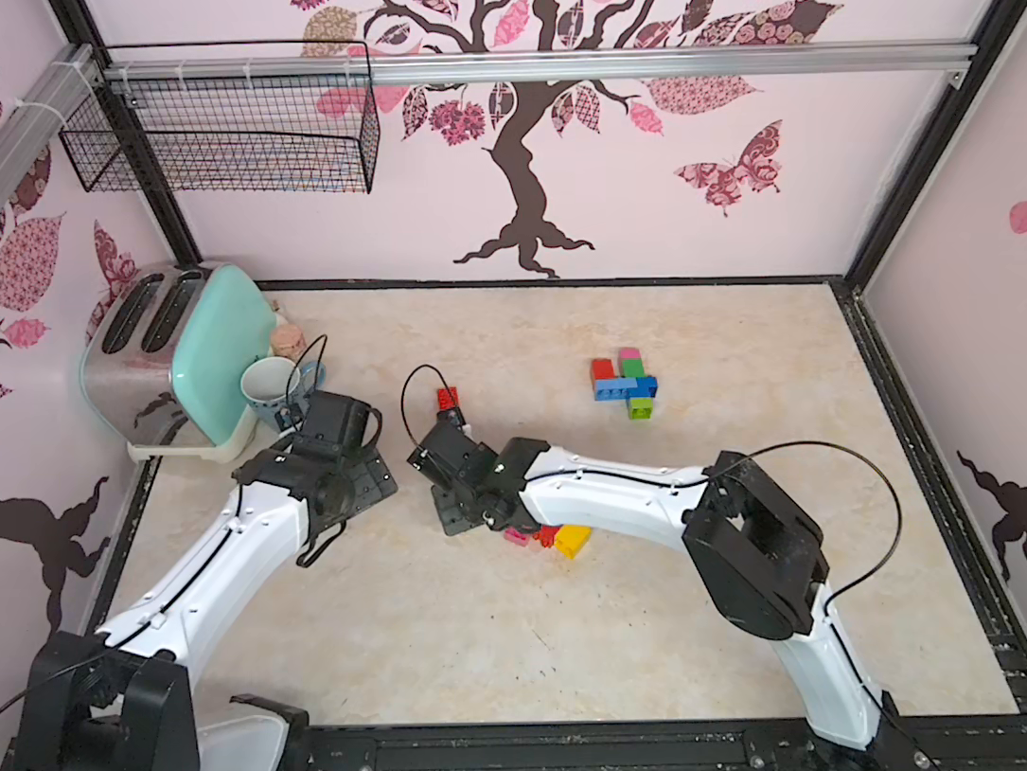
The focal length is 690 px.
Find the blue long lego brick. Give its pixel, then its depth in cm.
(626, 387), 105.6 cm
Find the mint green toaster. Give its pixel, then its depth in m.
(165, 355), 0.897 m
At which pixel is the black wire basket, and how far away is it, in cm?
(302, 117), 96.0 cm
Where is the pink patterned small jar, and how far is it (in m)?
(288, 341), 1.011 m
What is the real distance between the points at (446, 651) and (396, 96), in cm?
76.0
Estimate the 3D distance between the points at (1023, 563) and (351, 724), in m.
0.878
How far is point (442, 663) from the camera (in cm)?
83.2
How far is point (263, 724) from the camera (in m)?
0.620
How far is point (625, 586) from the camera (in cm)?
89.2
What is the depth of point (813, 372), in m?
1.115
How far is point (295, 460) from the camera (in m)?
0.619
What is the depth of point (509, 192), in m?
1.143
